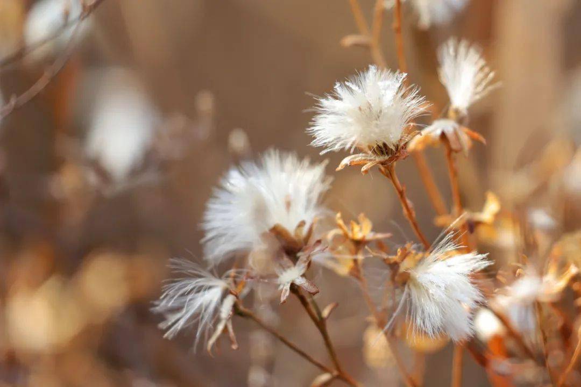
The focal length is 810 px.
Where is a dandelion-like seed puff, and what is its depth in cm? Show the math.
Location: (262, 203)
Opposite edges: (202, 239), (324, 166)
Apparent span = √((324 − 202)² + (239 − 166)²) = 142 px
Real span ≈ 1.8 cm
Distance = focal length × real span ÷ apparent span = 810 × 1.8 ÷ 142 = 10.3 cm
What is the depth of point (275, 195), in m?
0.100
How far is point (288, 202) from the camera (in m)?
0.099
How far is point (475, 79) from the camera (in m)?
0.100
